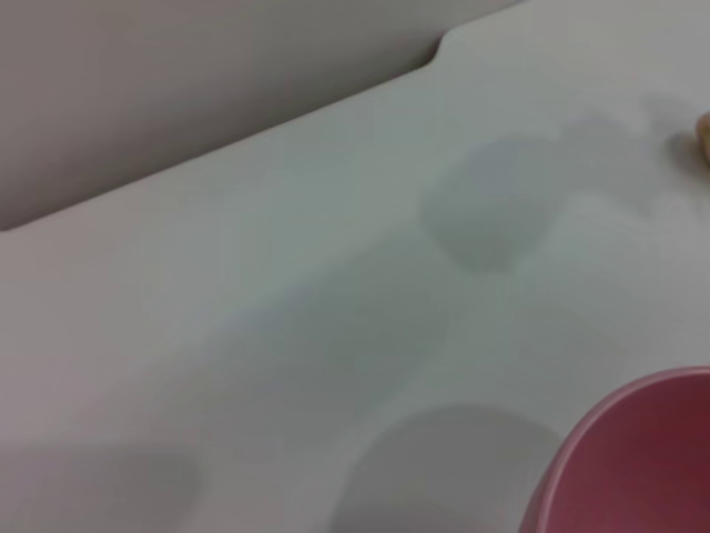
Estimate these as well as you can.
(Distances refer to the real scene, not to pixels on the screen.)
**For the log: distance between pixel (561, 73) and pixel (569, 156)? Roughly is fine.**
A string stretched from pixel (561, 73) to pixel (569, 156) would measure 97 millimetres.

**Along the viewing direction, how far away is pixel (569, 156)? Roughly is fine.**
Pixel (569, 156) is at a depth of 470 millimetres.

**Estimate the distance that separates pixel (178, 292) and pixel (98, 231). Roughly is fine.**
The distance separating pixel (178, 292) and pixel (98, 231) is roughly 54 millimetres.

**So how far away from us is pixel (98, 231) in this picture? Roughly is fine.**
Pixel (98, 231) appears at a camera distance of 345 millimetres.

